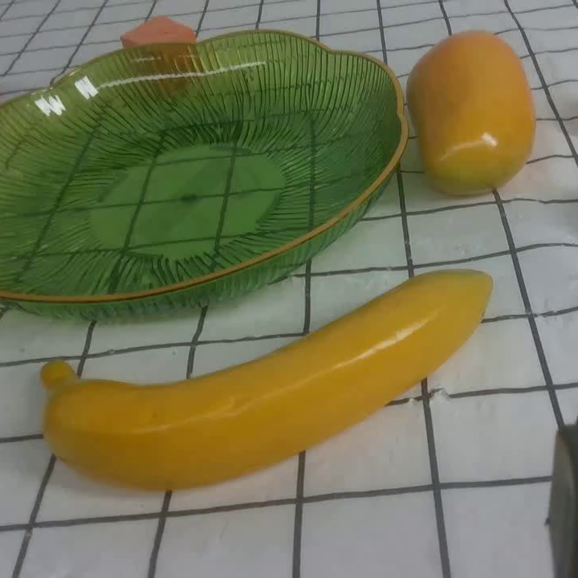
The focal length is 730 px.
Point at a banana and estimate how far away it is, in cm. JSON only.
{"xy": [268, 384], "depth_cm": 24.6}
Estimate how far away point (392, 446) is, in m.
0.27
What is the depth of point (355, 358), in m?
0.26
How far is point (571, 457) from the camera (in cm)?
9.8
